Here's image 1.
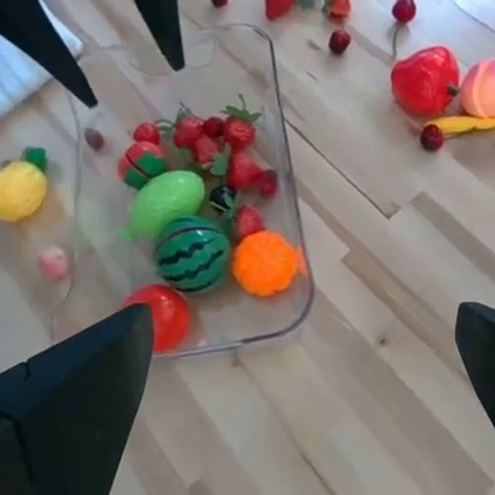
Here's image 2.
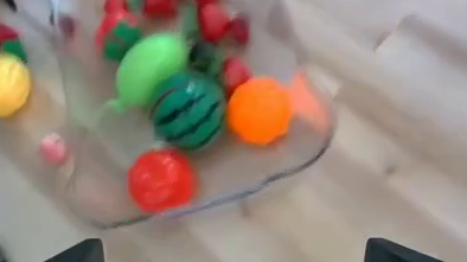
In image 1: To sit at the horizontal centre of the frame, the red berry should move left.
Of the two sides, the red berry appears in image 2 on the left.
